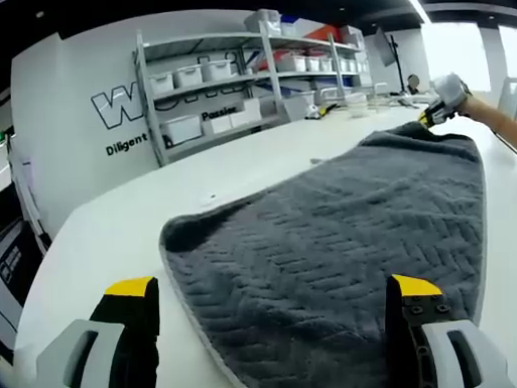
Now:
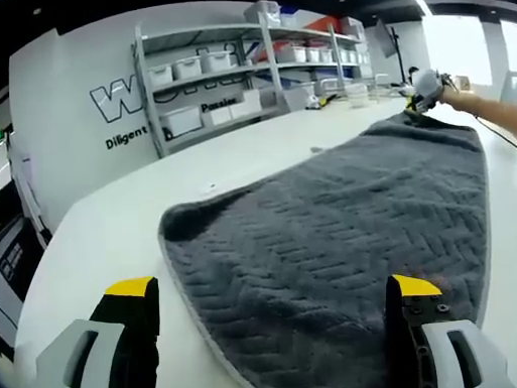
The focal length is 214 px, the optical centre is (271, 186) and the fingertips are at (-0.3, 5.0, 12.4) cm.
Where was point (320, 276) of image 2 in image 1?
[318, 287]
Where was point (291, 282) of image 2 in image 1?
[289, 292]
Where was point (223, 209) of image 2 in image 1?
[223, 220]
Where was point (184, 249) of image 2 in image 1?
[185, 260]
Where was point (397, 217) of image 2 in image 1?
[394, 228]
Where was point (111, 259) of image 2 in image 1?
[112, 267]
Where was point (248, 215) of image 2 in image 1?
[248, 226]
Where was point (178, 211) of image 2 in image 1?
[179, 222]
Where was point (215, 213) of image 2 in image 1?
[215, 224]
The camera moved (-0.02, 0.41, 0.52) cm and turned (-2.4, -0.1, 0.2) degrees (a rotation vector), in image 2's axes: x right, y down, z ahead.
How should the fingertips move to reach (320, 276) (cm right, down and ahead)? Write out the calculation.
Same point in image 1: (318, 287)
Lens distortion: too large to triangulate
Estimated depth: about 16.1 cm
Right of the camera: about 4.1 cm
Down from the camera: about 7.4 cm
From the fingertips = (right, down, depth) - fingertips = (4.1, 7.4, 16.1) - (-0.3, 5.0, 12.4) = (4.4, 2.4, 3.7) cm
Between the fingers? no
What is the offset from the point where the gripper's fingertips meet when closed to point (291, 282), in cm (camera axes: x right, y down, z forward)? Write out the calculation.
Same point in image 1: (289, 292)
Lens distortion: small
Corrected for the turn = (289, 292) rotated by (2.4, 0.1, -0.2) degrees = (289, 281)
Parallax in x = 289 - 291 = -2 px, too small to triangulate
Estimated depth: about 16.1 cm
Right of the camera: about 1.7 cm
Down from the camera: about 7.8 cm
From the fingertips = (right, down, depth) - fingertips = (1.7, 7.8, 16.1) - (-0.3, 5.0, 12.4) = (2.0, 2.8, 3.7) cm
Between the fingers? no
